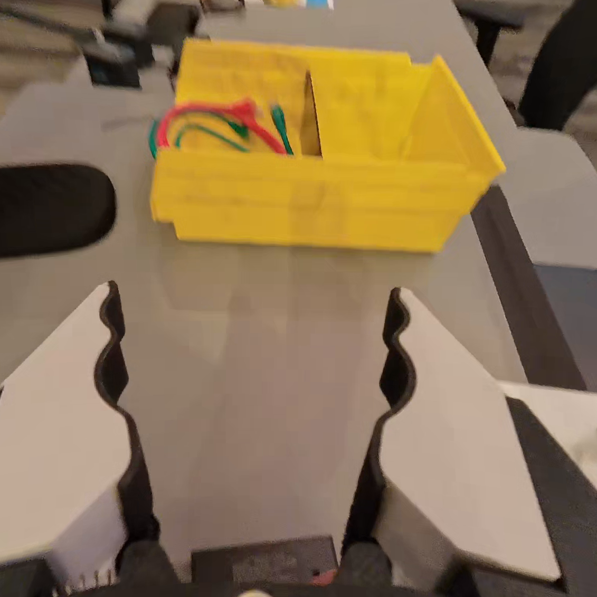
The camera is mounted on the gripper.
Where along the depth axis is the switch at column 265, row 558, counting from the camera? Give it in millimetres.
231 mm

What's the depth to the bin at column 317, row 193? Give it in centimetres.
37.8 cm

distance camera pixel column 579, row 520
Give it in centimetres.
6.8 cm

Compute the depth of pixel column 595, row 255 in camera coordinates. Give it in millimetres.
487 mm

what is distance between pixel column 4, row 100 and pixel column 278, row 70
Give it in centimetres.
205.9 cm

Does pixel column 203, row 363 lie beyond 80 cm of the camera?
no

